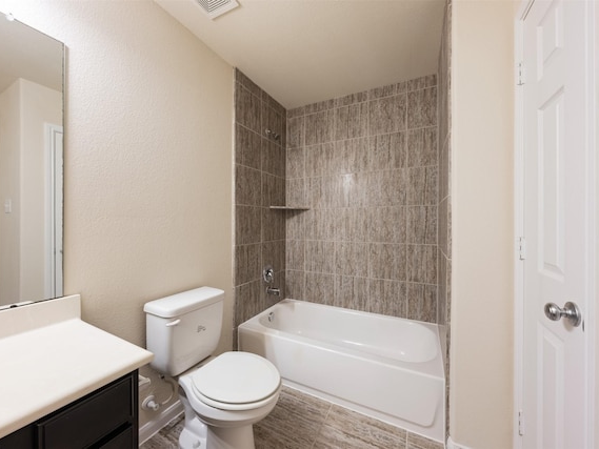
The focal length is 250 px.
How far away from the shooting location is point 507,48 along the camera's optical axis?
1102 mm

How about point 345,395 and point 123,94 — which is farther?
point 345,395

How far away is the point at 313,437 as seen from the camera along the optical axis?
1406mm

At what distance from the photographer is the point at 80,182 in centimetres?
115

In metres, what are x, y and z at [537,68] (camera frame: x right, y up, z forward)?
(0.92, 0.60, 0.93)

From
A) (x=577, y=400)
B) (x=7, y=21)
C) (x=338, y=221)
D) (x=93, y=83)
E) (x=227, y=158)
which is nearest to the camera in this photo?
(x=577, y=400)

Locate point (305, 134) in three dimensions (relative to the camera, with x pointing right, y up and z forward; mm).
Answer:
(75, 951, 2614)

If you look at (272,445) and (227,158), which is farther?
(227,158)

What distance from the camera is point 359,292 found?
92.4 inches

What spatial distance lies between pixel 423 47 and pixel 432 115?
53 cm

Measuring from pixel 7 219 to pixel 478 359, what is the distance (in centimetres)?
206

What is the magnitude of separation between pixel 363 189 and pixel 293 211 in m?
0.78

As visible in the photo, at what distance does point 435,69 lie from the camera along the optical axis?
196 centimetres

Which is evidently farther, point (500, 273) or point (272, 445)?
point (272, 445)

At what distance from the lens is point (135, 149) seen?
4.39 ft

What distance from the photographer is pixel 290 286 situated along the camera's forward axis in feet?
8.82

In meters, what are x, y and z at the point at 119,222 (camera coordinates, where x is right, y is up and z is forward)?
(-0.89, 0.01, 1.28)

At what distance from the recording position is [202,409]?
1124mm

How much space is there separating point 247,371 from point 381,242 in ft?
5.00

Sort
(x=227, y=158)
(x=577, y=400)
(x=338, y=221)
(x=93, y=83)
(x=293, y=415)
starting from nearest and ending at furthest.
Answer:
(x=577, y=400), (x=93, y=83), (x=293, y=415), (x=227, y=158), (x=338, y=221)

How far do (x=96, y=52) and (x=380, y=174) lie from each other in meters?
2.02

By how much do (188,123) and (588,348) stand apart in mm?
2030

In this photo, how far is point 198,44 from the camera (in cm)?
168
